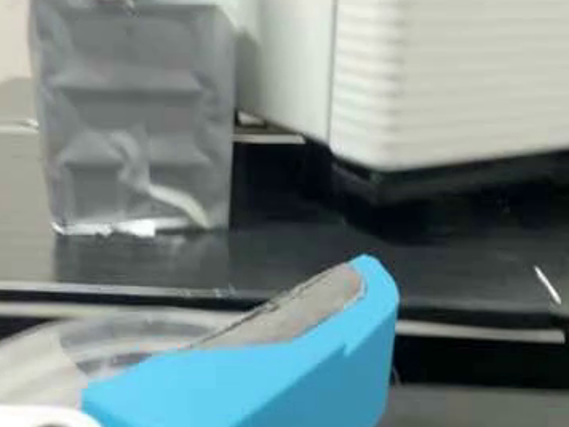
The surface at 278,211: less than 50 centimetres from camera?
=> yes
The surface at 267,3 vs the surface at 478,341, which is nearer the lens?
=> the surface at 478,341
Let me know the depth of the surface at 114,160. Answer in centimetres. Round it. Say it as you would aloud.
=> thirty-four centimetres
